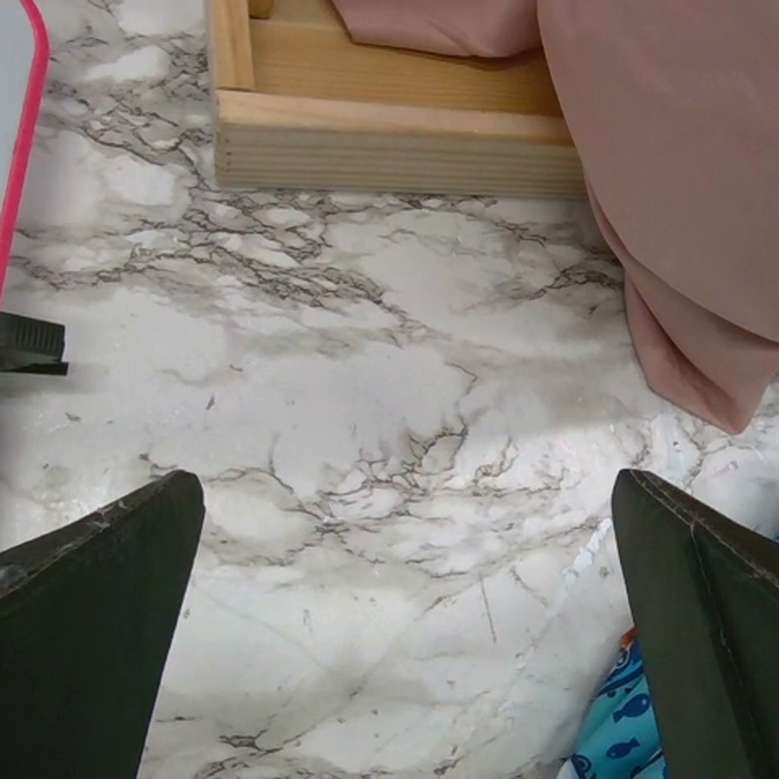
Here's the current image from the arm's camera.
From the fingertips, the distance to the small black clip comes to seven inches.
